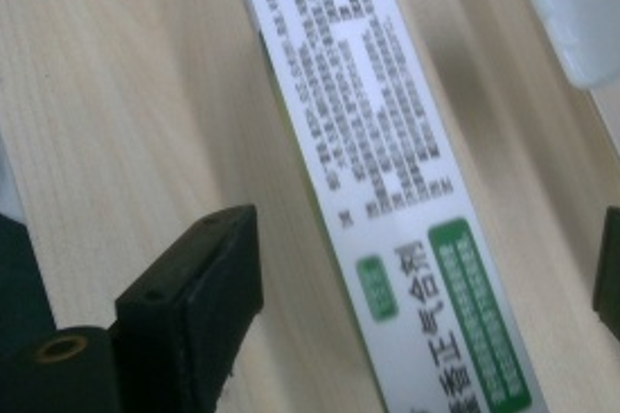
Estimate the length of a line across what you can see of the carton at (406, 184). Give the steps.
Actual span ≈ 2.6 cm
Endpoints: (322, 214), (458, 167)
Apparent span = √((458 − 322)² + (214 − 167)²) = 144 px
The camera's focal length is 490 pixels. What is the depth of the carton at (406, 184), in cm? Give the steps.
Depth = focal length × actual span ÷ apparent span = 490 × 2.6 ÷ 144 = 8.8 cm
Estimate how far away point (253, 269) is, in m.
0.097
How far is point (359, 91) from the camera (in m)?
0.088
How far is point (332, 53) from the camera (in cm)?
8.8
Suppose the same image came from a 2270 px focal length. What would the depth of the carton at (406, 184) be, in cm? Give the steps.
Depth = focal length × actual span ÷ apparent span = 2270 × 2.6 ÷ 144 = 41.0 cm
